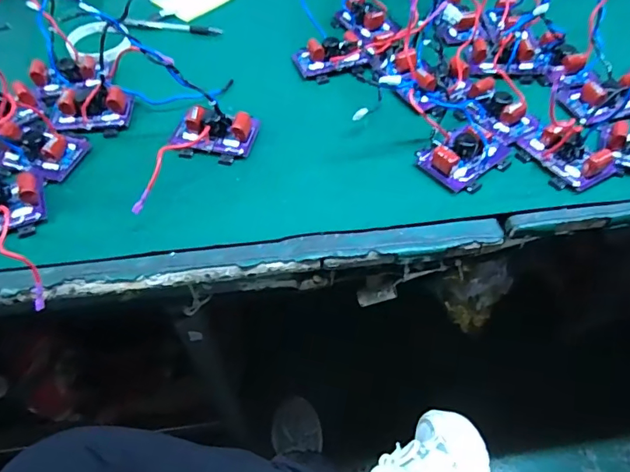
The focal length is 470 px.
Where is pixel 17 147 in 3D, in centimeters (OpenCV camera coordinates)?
(-33.8, -10.1, 53.1)

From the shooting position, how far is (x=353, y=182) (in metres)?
0.55

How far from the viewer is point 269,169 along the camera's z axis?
553mm

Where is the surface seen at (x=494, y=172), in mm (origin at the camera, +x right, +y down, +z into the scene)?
(202, -71, 525)

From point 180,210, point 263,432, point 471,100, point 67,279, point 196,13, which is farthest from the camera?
point 263,432

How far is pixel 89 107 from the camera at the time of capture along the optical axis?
1.892 feet

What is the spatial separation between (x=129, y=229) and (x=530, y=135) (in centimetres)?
47.4

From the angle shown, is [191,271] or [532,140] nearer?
[191,271]

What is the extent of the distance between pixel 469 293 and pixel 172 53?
890 millimetres

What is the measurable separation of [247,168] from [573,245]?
0.87m

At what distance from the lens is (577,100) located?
0.59m

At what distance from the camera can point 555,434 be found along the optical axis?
3.546 ft

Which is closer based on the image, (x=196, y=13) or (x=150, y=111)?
(x=150, y=111)

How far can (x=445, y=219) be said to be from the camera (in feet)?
1.63

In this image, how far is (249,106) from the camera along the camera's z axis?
0.61 meters

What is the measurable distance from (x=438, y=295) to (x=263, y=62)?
0.79m

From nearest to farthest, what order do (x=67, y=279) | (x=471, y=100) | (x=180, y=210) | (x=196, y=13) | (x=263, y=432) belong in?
(x=67, y=279)
(x=180, y=210)
(x=471, y=100)
(x=196, y=13)
(x=263, y=432)

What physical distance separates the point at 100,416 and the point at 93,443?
0.40 metres

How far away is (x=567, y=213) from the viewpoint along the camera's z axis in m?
0.49

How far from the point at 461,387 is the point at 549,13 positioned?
87.8cm

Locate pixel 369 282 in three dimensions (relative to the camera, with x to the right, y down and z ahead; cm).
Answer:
(7.1, 6.1, 60.6)

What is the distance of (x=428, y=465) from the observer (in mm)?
547

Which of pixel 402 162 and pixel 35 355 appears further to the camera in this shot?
pixel 35 355
